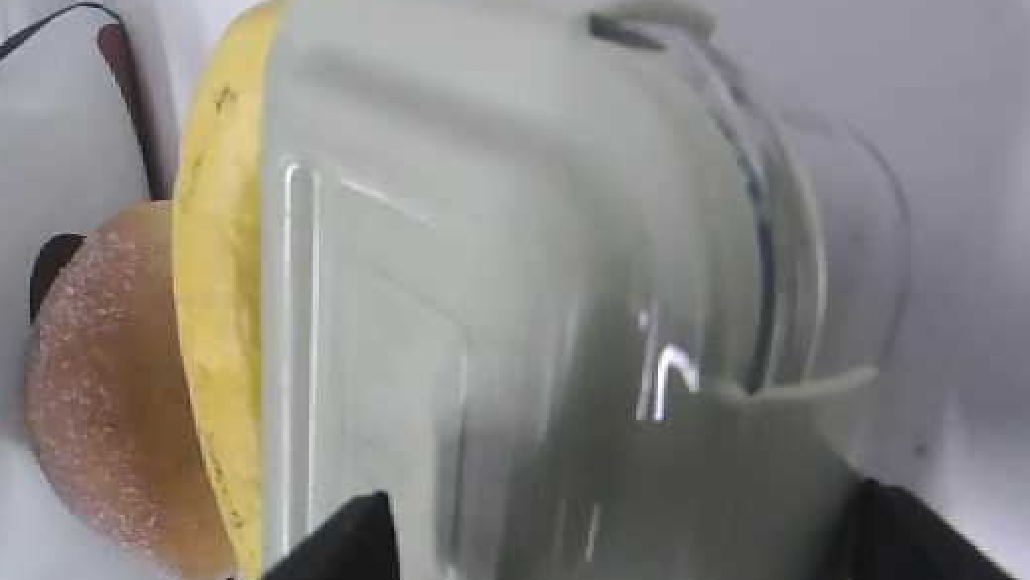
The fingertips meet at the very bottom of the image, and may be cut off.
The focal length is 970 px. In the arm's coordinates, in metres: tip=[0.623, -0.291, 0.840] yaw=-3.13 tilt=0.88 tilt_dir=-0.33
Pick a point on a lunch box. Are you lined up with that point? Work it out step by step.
Lunch box: pixel (567, 448)
Spot straight below the gripper: (621, 555)
Error right in the image: about 0.005 m, after correcting for the viewing angle (in raw pixels, the point is left of the landing spot)
Error up in the image: about 0.018 m
Image right, in the arm's axes = (cos(yaw), sin(yaw)) = (cos(-3.13), sin(-3.13)) = (-1.000, -0.012)
Image up, in the arm's axes = (-sin(yaw), cos(yaw)) = (0.012, -1.000)
Move = error right * image right + error up * image up = 0.005 * (-1.000, -0.012) + 0.018 * (0.012, -1.000) = (-0.005, -0.018) m
Target = tip + move = (0.623, -0.291) + (-0.005, -0.018) = (0.618, -0.309) m
Length of the move = sqrt((-0.005)^2 + (-0.018)^2) = 0.019 m
Lined up (within 0.02 m)? 0.019 < 0.02, so yes
